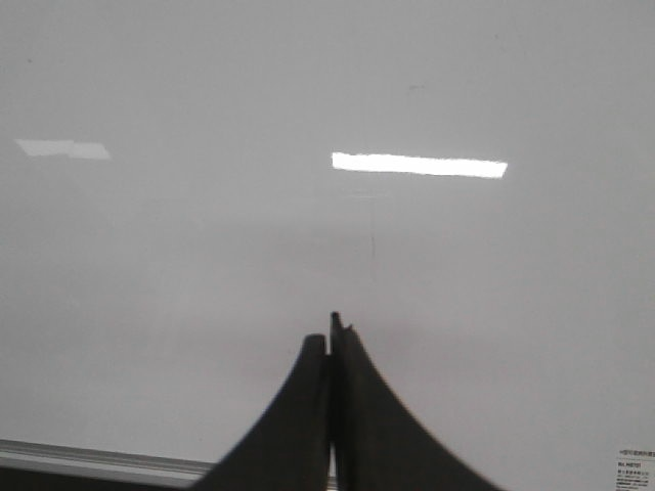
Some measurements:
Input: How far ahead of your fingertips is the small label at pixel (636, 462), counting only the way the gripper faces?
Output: 147mm along the approach axis.
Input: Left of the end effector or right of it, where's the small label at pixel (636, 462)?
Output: Right.
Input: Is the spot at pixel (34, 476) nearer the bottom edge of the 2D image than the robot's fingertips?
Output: Yes.
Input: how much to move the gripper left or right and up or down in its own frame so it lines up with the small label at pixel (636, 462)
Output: It's 189mm right and 172mm down in the gripper's frame.
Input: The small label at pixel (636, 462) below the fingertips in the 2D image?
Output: Yes.
